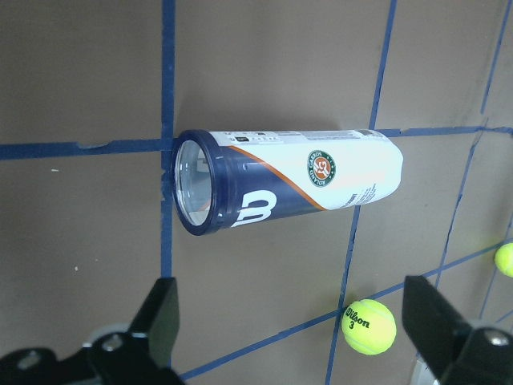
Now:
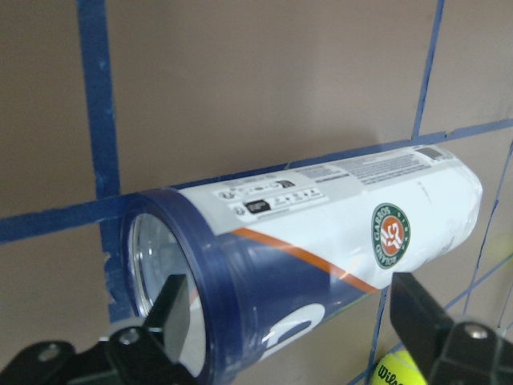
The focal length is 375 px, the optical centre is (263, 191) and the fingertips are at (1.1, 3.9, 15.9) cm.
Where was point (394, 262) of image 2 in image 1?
[324, 185]
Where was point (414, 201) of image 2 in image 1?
[342, 155]
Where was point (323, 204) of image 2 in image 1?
[279, 144]
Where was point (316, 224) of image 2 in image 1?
[274, 154]
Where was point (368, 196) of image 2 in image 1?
[307, 144]
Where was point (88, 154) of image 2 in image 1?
[159, 113]
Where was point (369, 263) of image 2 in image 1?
[305, 179]
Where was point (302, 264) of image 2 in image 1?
[262, 167]
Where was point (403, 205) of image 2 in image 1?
[331, 153]
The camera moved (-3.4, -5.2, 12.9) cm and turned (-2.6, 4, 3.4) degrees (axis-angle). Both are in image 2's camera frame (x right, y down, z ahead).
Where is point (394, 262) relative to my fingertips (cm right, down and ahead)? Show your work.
Same point in image 1: (324, 185)
Lens distortion: small
Corrected for the turn = (324, 185) rotated by (2.6, -4, -3.4) degrees = (297, 165)
Parallax in x = 297 - 394 = -97 px
Pixels from centre = 297 - 263 = 34 px
Depth = (focal length × move right - pixels from centre × move ahead) / parallax = (375 × (-3.4) - 34 × 12.9) / (-97) = (-1275 - 438.6) / (-97) = -1713.6 / (-97) = 17.7 cm
Right of the camera = (x - centre x) × depth / focal length = (394 - 263) × 17.7 / 375 = 6.2 cm
Down from the camera = (y - centre y) × depth / focal length = (262 - 191) × 17.7 / 375 = 3.4 cm
Offset = (right, down, depth) - fingertips = (6.2, 3.4, 17.7) - (1.1, 3.9, 15.9) = (5.1, -0.5, 1.8) cm
Would closing now pinch that exact spot? no
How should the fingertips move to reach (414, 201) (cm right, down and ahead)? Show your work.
Same point in image 1: (342, 155)
Lens distortion: small
Corrected for the turn = (342, 155) rotated by (2.6, -4, -3.4) degrees = (313, 134)
Parallax in x = 313 - 414 = -101 px
Pixels from centre = 313 - 263 = 50 px
Depth = (focal length × move right - pixels from centre × move ahead) / parallax = (375 × (-3.4) - 50 × 12.9) / (-101) = (-1275 - 645) / (-101) = -1920 / (-101) = 19.0 cm
Right of the camera = (x - centre x) × depth / focal length = (414 - 263) × 19.0 / 375 = 7.7 cm
Down from the camera = (y - centre y) × depth / focal length = (201 - 191) × 19.0 / 375 = 0.5 cm
Offset = (right, down, depth) - fingertips = (7.7, 0.5, 19.0) - (1.1, 3.9, 15.9) = (6.6, -3.4, 3.1) cm
Would closing now pinch that exact spot? no
